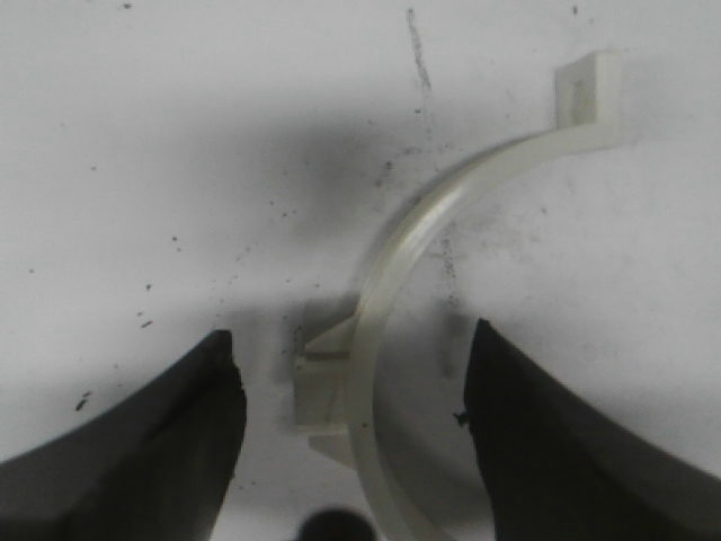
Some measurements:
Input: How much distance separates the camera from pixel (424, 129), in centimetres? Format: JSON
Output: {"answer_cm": 13.6}
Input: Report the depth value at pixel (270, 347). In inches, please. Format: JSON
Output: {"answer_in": 5.4}
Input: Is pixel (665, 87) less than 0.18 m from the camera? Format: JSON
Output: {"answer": true}
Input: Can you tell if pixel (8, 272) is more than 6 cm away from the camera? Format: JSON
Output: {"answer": true}
